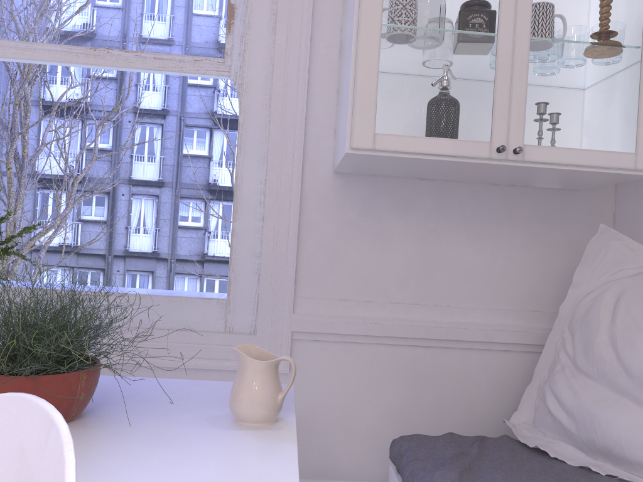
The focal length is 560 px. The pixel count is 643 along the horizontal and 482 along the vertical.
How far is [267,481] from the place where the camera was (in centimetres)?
88

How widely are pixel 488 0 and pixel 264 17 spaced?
28.9 inches

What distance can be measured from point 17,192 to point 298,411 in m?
2.56

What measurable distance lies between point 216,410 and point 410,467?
1.66ft

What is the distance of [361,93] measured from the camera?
1.40 m

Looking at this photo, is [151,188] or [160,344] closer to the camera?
[160,344]

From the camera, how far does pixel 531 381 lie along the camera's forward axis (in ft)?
5.66

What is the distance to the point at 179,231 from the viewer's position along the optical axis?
16.6 ft

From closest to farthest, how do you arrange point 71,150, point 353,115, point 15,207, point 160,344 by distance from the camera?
point 353,115 → point 160,344 → point 15,207 → point 71,150

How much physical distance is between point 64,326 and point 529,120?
119 cm

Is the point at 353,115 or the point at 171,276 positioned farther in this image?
the point at 171,276

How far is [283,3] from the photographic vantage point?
178cm

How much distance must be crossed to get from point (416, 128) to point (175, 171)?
3.98 meters

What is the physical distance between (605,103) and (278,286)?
106 cm

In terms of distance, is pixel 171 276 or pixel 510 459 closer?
pixel 510 459

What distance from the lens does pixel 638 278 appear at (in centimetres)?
153

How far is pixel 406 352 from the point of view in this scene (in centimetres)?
180

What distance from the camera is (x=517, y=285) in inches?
71.9

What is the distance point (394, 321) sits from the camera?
1.78 metres

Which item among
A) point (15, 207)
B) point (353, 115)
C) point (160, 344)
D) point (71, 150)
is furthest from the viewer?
point (71, 150)

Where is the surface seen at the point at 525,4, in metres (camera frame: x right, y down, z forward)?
(0.52, -0.61, 1.42)

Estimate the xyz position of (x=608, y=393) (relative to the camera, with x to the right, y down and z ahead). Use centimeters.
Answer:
(74, 39, 143)

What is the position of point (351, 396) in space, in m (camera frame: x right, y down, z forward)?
(0.10, 0.50, 1.79)
